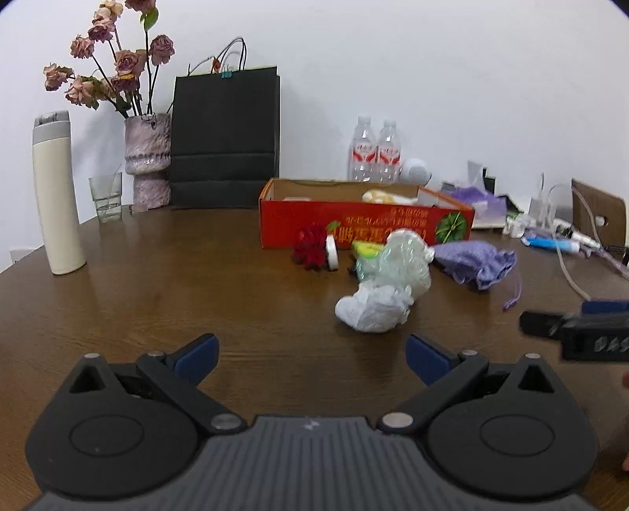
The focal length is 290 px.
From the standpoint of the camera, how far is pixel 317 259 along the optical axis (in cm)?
33.8

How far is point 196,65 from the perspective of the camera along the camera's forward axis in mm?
604

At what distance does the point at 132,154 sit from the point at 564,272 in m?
0.929

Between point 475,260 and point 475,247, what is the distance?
0.024 meters

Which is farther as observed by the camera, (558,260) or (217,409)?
(558,260)

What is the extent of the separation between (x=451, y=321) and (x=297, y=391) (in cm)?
16.6

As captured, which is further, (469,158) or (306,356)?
(469,158)

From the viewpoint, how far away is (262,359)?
206 millimetres

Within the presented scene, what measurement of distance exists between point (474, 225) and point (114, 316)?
64.4 cm

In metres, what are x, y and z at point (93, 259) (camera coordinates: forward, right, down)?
(0.358, -0.338, -0.007)

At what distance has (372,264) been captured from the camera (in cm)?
28.5

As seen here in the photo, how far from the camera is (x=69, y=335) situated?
0.198 m

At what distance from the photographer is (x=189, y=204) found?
0.639m

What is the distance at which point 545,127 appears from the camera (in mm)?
668

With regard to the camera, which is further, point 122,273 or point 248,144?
point 248,144

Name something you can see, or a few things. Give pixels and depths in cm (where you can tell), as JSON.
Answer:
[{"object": "red flower", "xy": [311, 252], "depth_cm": 33.9}, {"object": "white tape roll", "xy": [332, 254], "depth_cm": 33.0}, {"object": "black paper bag", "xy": [226, 138], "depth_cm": 58.9}, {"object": "purple drawstring pouch", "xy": [478, 263], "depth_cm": 30.7}, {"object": "cream flask", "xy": [57, 197]}, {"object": "red cardboard box", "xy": [366, 228], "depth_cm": 40.3}]

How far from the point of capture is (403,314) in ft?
0.756

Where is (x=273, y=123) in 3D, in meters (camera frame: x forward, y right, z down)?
(0.576, -0.086, -0.301)
